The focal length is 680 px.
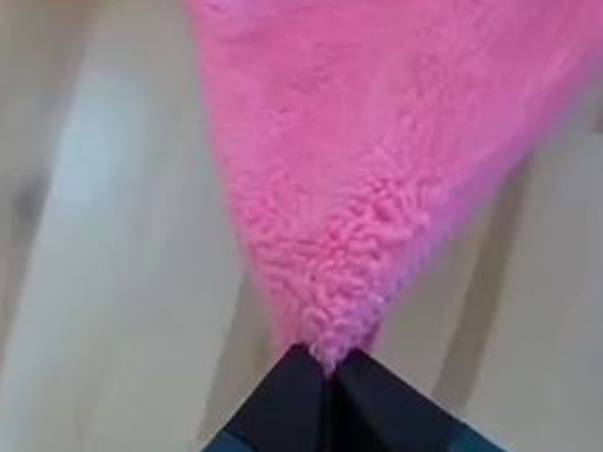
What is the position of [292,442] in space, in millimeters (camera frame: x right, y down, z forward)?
(-1, 23, 70)

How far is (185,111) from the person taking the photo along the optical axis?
0.28m

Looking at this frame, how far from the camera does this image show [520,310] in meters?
0.28

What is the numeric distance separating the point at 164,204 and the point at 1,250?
0.234 feet

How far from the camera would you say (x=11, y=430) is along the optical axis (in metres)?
0.28

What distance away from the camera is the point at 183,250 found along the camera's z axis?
10.92 inches

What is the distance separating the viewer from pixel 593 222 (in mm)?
285

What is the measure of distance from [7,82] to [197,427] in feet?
0.54

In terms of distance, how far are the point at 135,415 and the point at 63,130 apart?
122mm

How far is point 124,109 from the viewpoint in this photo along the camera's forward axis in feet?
0.90

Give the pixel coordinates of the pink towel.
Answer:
(310,317)

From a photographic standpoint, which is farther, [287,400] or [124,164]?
[124,164]

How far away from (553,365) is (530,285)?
0.115 feet

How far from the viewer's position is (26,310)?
0.28 meters

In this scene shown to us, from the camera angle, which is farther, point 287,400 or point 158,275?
point 158,275

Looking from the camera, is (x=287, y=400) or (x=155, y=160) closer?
(x=287, y=400)

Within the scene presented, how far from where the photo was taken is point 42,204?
27.4cm

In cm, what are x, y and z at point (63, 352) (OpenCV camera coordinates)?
(-10.0, 5.3, 27.7)
